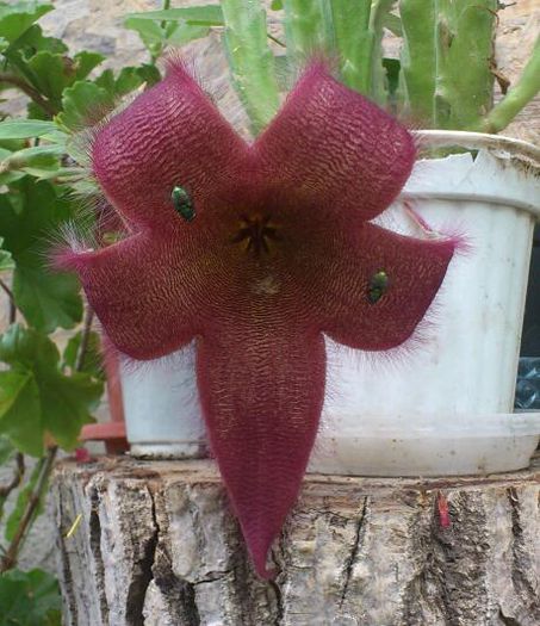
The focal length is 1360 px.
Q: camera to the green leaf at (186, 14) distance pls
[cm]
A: 48.7 cm
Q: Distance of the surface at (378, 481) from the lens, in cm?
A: 39.5 cm
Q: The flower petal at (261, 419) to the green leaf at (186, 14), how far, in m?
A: 0.191 m
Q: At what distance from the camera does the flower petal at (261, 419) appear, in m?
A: 0.355 m
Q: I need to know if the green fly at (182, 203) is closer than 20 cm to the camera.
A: no
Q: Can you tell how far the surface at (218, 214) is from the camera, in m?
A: 0.360 m
